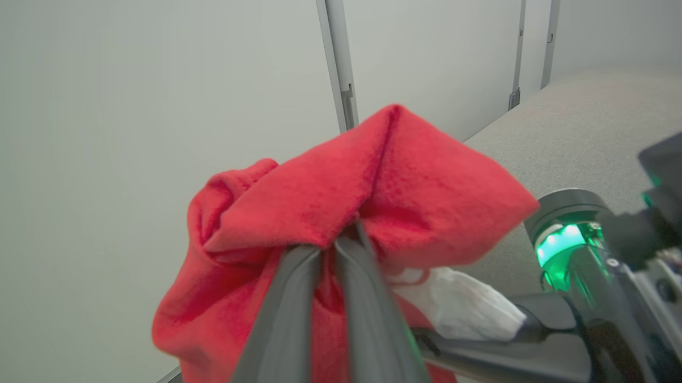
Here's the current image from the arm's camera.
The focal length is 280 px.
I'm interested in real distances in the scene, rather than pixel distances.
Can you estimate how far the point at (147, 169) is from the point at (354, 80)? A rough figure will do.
approximately 51 centimeters
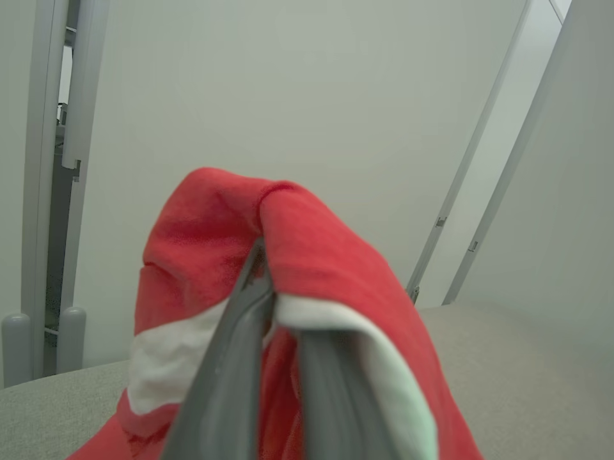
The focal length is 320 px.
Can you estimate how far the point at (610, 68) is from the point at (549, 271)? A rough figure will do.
approximately 54 centimeters
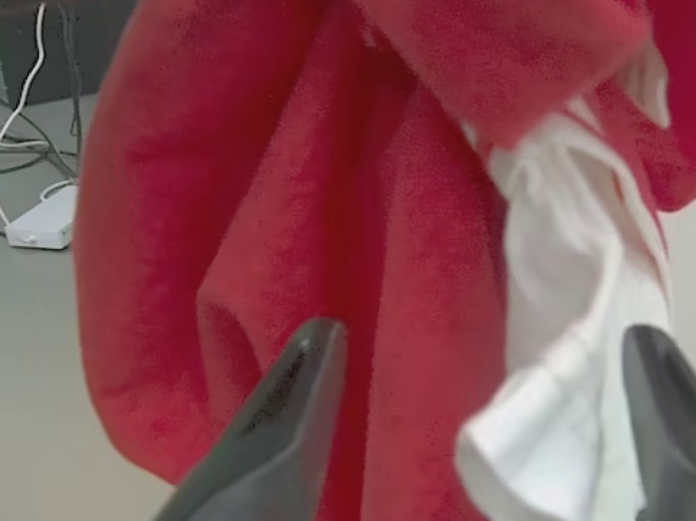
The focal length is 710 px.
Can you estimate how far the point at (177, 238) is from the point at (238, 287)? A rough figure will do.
approximately 2 centimeters
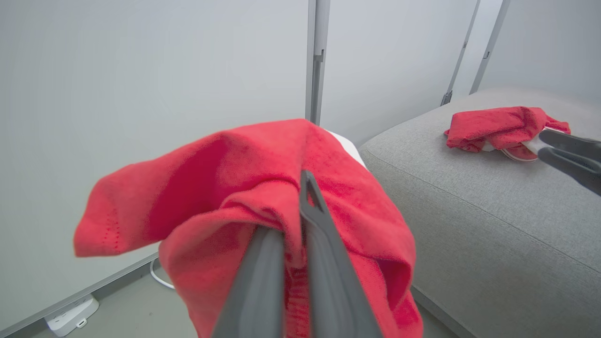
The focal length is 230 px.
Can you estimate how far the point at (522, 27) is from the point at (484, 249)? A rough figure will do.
approximately 133 centimeters
